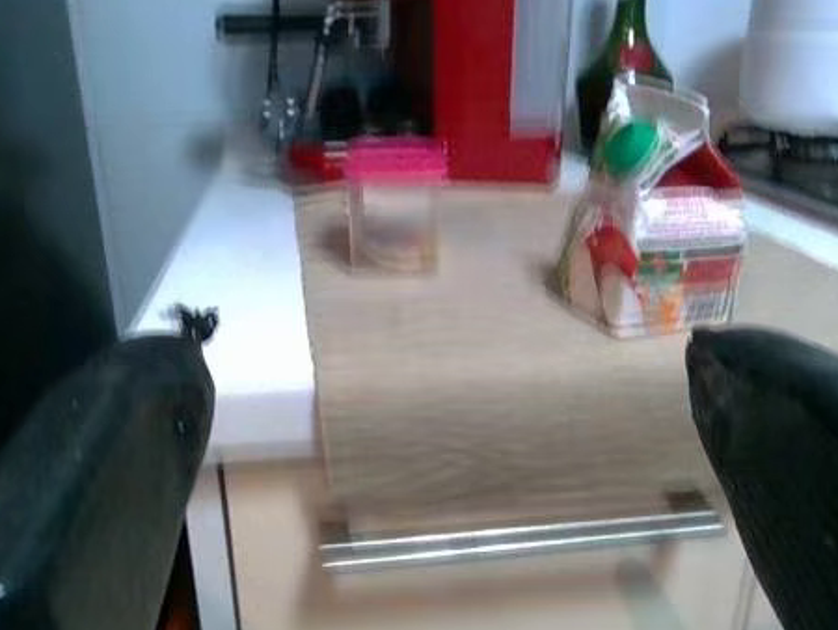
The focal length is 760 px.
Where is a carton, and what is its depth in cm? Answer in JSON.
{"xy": [650, 241], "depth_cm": 35.4}
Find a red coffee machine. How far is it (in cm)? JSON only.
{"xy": [429, 13], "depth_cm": 64.5}
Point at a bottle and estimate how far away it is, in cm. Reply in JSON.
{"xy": [628, 6], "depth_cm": 76.5}
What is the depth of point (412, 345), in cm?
39.0
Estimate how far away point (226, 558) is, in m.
0.399
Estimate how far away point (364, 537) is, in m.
0.392
